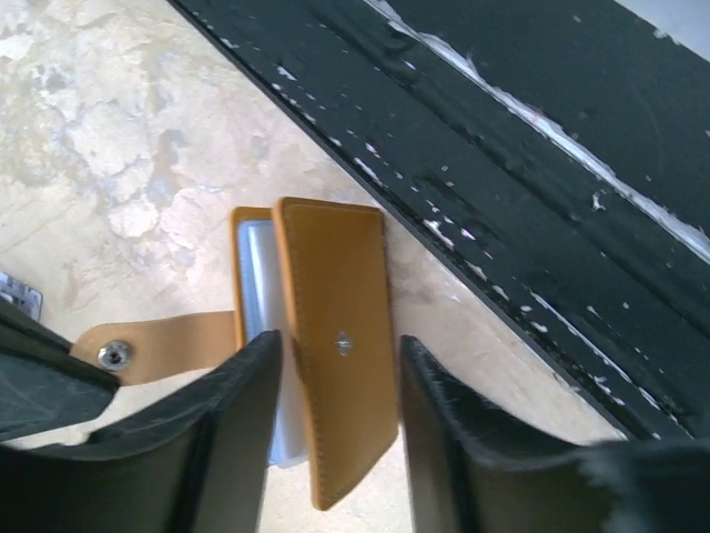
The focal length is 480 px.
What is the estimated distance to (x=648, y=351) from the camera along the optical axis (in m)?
0.175

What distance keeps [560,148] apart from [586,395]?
3.90 inches

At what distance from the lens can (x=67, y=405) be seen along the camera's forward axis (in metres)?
0.143

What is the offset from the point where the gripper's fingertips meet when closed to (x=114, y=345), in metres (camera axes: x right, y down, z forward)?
(-0.071, 0.000, 0.004)

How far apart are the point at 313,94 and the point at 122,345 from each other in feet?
0.484

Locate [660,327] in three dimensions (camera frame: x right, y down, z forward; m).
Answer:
(0.114, 0.022, 0.173)

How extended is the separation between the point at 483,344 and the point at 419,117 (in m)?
0.104

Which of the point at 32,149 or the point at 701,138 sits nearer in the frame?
the point at 701,138

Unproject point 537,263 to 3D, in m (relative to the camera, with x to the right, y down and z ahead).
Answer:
(0.074, -0.001, 0.192)

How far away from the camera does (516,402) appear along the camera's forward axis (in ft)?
0.659

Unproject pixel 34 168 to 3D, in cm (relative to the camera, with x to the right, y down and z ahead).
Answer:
(-23.0, -7.1, 34.5)

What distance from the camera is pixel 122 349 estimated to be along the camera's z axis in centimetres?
15.3

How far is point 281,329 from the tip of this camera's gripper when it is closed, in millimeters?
22

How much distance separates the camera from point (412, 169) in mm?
215

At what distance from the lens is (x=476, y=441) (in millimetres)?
72

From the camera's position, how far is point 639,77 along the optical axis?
17.0 centimetres

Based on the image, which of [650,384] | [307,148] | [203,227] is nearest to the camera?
[650,384]

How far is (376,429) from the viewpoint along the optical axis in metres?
0.178

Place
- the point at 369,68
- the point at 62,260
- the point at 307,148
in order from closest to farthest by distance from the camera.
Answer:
1. the point at 369,68
2. the point at 307,148
3. the point at 62,260

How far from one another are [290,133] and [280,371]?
0.151m

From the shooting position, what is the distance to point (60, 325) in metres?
0.339

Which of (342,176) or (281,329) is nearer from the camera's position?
(281,329)

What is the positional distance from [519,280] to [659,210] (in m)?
0.056

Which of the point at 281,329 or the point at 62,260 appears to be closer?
the point at 281,329

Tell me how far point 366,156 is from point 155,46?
16.1 cm

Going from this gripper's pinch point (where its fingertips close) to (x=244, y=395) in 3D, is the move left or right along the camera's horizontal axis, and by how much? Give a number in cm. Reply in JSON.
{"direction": "left", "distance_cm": 1.7}

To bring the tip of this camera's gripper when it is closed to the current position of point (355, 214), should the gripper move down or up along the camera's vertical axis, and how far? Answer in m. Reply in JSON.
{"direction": "up", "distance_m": 0.046}
